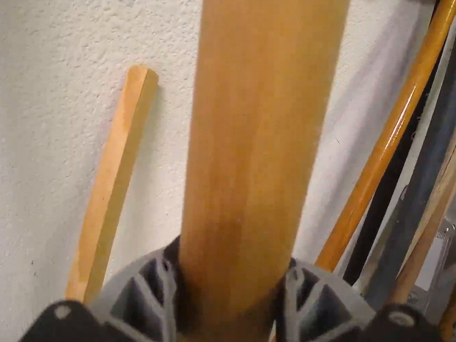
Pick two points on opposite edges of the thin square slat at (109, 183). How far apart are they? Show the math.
True size ≈ 2.6 cm
Opposite edges: (94, 179), (128, 188)
Size in pixels = √((128 − 94)² + (188 − 179)²) = 35 px
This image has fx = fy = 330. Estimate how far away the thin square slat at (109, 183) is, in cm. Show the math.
Depth = focal length × true size / size in pixels = 330 × 2.6 / 35 = 24.5 cm
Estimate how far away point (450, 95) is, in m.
0.377
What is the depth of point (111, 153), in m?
0.252
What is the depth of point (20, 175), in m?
0.264
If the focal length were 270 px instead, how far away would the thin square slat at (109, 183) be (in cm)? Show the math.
Depth = focal length × true size / size in pixels = 270 × 2.6 / 35 = 20.1 cm
